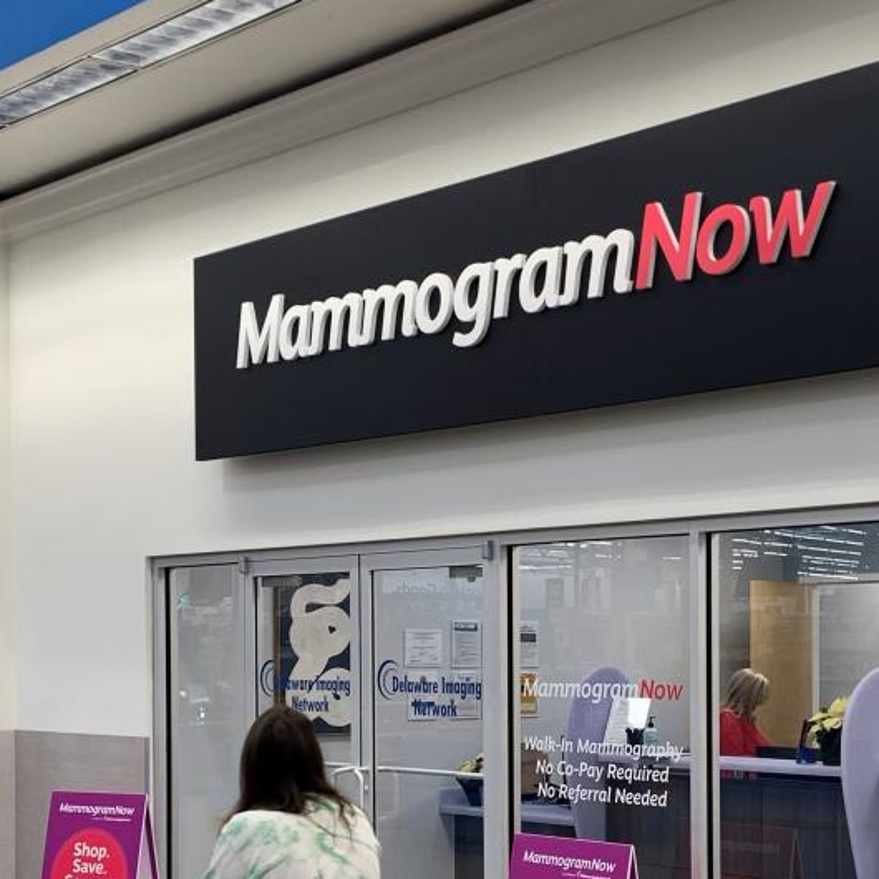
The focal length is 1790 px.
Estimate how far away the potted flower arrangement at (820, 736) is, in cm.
618.8
